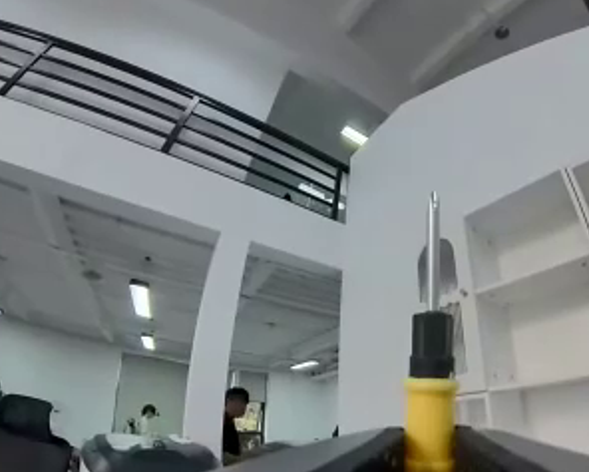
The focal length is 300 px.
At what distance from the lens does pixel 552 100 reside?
1050mm

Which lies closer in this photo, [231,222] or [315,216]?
[231,222]

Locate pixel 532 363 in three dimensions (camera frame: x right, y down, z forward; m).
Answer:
(0.775, 0.431, 0.731)

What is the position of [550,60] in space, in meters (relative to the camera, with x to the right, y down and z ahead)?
(1.236, -1.034, 1.129)

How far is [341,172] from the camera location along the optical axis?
3.094 m

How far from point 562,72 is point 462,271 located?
1236 mm

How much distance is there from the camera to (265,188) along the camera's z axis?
288.0cm

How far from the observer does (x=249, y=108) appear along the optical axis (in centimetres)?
327.8

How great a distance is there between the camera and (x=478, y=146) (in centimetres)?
142.9

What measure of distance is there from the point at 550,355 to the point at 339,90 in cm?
384.3

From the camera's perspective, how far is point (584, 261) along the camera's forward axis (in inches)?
21.65

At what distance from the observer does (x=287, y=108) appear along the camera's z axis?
4.181 metres

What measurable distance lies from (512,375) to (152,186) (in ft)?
7.471

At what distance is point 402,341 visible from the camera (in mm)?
1463

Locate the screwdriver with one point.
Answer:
(428, 467)

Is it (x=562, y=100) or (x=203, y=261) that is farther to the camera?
(x=203, y=261)

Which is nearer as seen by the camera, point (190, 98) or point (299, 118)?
point (190, 98)

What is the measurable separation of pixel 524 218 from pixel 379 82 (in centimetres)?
383.5
